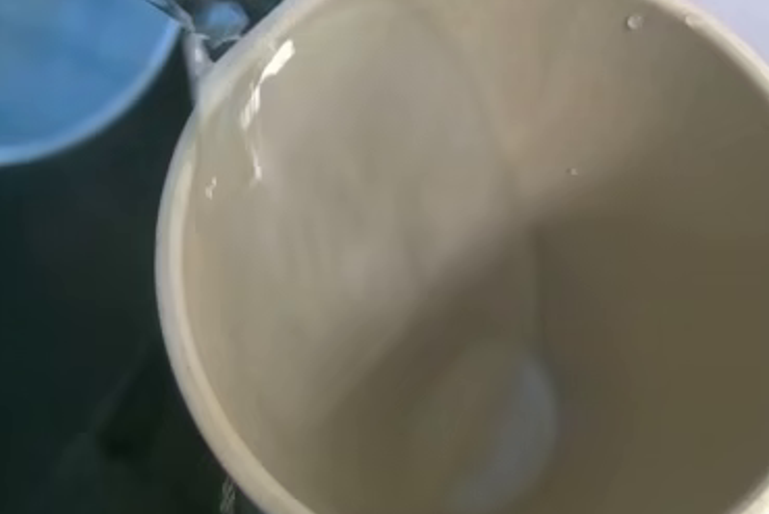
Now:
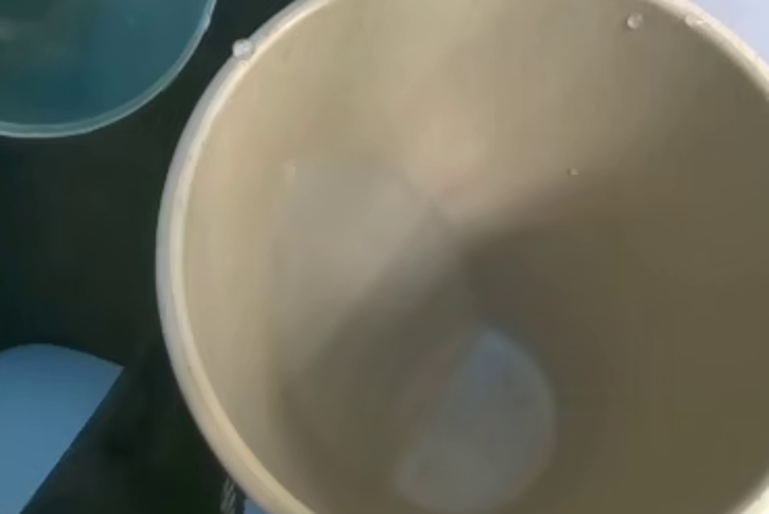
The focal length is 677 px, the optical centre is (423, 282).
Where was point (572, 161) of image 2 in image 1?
moved
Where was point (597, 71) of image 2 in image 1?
moved
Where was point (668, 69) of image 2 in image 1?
on the gripper
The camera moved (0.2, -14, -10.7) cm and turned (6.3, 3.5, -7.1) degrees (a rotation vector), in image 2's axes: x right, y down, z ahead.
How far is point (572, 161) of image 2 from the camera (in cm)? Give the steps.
In image 1: it moved, so can't triangulate
Depth by eye ≈ 11.1 cm
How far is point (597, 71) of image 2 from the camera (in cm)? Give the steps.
In image 1: it moved, so can't triangulate
Depth by eye ≈ 9.7 cm
